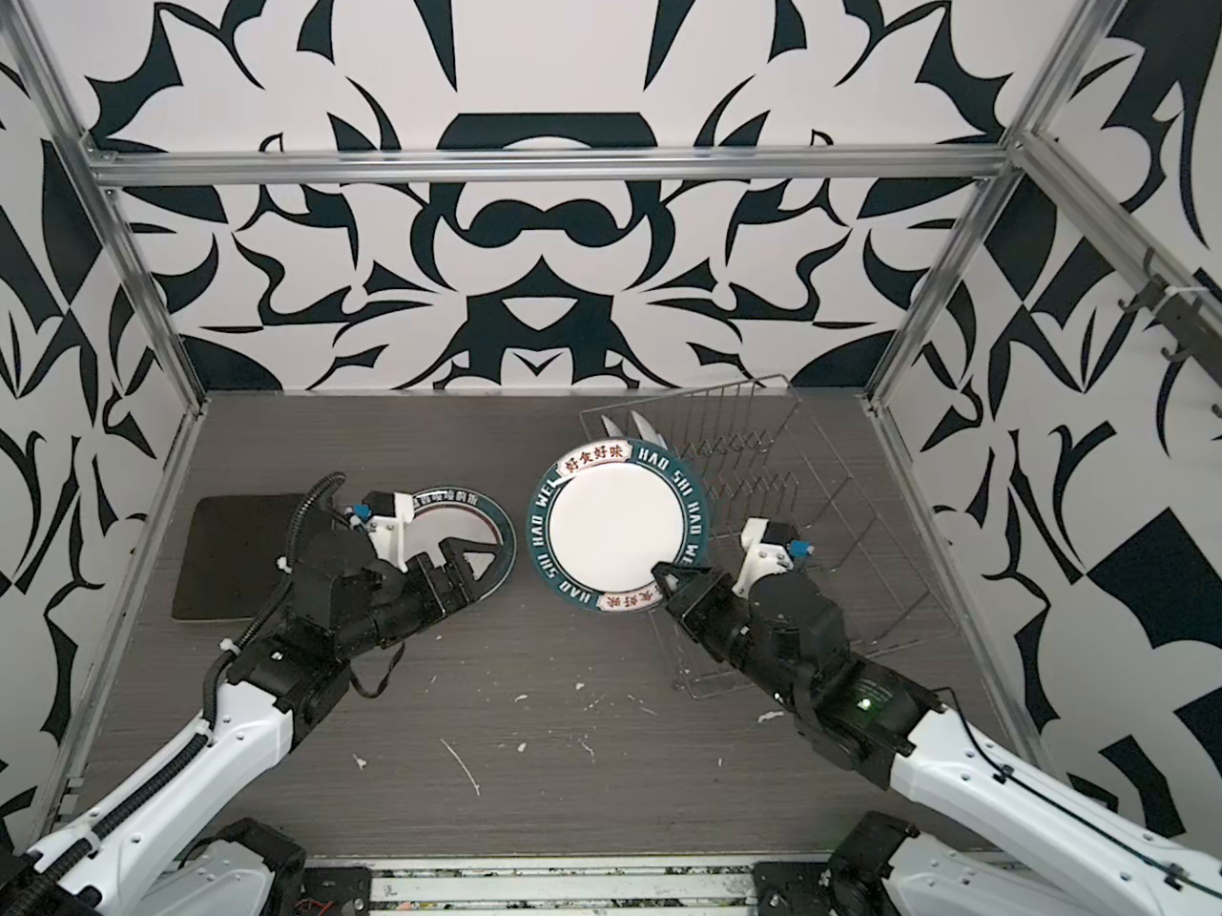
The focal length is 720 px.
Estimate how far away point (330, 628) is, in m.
0.61
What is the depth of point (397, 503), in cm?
75.0
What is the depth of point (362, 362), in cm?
123.7
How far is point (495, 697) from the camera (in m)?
0.91
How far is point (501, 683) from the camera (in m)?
0.91
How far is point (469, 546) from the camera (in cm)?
71.6
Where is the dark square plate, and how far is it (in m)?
(211, 524), 1.049 m
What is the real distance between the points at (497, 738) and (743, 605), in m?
0.36
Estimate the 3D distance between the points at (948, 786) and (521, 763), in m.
0.47
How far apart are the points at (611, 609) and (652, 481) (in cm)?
15.4
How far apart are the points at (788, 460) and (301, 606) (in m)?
0.79
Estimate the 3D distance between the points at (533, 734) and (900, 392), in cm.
87.7
